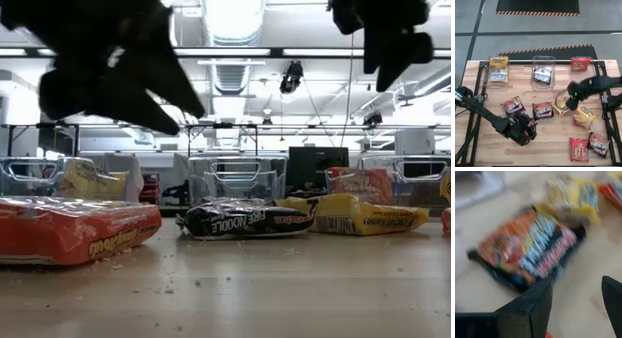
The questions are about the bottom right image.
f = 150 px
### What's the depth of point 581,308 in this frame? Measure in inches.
7.5

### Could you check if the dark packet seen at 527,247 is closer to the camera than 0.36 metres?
yes

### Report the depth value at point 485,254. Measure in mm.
200

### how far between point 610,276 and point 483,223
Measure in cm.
22.3

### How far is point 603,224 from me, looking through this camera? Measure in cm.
28.5

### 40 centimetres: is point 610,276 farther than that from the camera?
no

